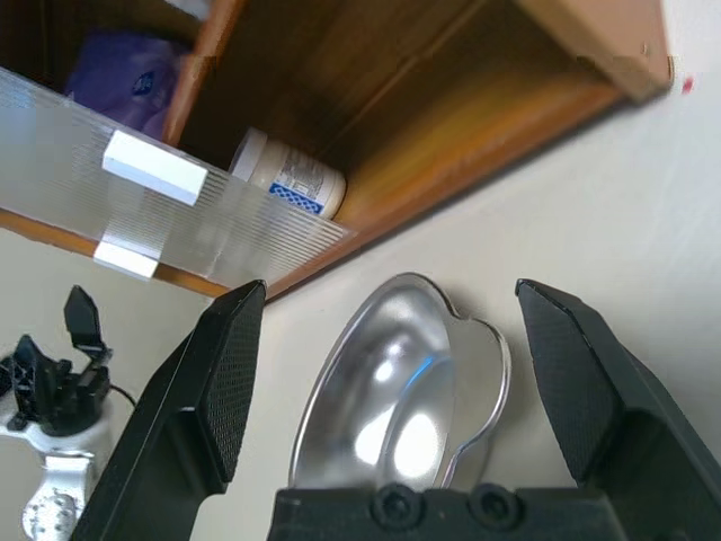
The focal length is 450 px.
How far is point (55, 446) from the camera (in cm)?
43.8
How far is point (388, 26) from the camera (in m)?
0.366
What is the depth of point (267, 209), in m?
0.338
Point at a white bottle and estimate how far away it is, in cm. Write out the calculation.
Position in the image: (264, 162)
Edge pixels: (237, 149), (342, 199)
Size in pixels = sqrt((342 - 237)^2 + (199 - 149)^2) = 116 px
Actual size ≈ 10.0 cm
Depth = focal length * actual size / size in pixels = 450 * 10.0 / 116 = 38.8 cm
